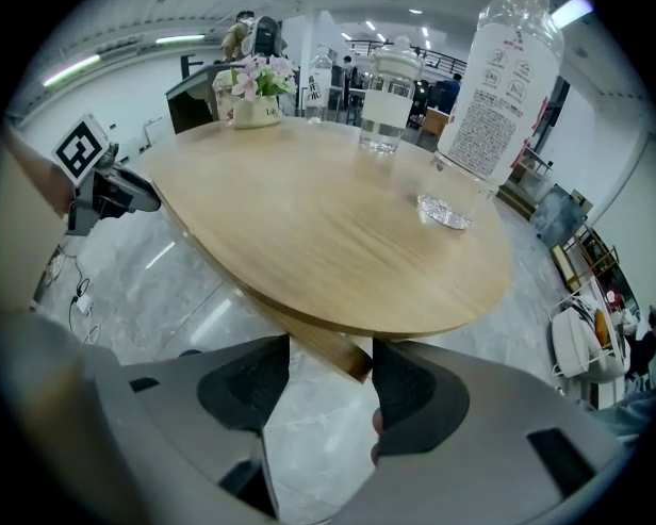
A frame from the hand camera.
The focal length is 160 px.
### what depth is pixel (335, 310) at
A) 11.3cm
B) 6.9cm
B)

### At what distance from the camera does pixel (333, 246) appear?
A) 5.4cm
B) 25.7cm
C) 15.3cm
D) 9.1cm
D)

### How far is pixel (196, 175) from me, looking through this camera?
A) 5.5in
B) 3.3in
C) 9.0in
A)

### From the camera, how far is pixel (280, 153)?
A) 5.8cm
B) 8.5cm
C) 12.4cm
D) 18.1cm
D)

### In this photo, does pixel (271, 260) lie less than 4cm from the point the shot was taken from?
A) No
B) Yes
A)

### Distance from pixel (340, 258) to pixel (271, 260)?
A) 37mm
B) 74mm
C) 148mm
A)

